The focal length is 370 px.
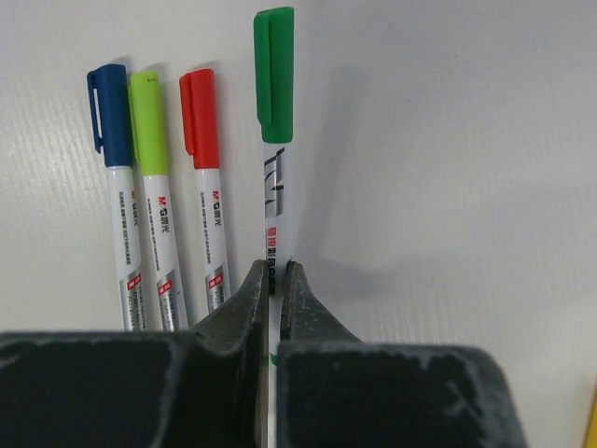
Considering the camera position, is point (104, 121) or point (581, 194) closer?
point (104, 121)

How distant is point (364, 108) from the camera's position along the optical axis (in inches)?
6.31

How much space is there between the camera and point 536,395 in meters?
0.177

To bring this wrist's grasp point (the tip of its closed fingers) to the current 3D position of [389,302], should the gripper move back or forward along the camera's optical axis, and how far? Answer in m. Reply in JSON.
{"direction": "forward", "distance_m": 0.020}

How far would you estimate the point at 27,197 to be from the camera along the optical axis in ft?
0.520

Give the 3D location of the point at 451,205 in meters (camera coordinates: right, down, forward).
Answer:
(0.070, -0.009, 0.166)

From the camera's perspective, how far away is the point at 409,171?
0.537 feet

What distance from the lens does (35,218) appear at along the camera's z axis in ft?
0.523

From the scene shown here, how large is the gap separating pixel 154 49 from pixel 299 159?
0.255 feet

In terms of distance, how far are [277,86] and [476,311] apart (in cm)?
13.6

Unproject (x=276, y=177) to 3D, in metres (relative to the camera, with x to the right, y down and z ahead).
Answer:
(-0.007, -0.017, 0.129)

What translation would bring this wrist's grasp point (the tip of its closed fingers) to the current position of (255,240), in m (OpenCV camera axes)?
(-0.020, -0.013, 0.015)

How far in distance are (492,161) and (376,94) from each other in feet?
0.202

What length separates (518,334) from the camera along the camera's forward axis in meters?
0.173

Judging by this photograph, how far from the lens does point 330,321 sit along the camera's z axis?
8.7 centimetres

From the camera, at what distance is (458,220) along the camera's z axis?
0.547 ft

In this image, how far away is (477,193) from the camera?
0.545 feet

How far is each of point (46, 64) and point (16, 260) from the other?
0.086m

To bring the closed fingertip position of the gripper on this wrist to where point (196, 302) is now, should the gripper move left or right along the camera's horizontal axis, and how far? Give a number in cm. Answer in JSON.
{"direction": "left", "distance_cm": 4.7}

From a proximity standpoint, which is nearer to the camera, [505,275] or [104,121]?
[104,121]

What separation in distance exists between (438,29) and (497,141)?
56mm

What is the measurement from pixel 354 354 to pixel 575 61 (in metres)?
0.195

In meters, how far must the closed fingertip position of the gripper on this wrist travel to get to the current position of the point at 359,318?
0.042

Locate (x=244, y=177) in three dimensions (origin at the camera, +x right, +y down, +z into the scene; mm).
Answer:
(-23, -21, 161)
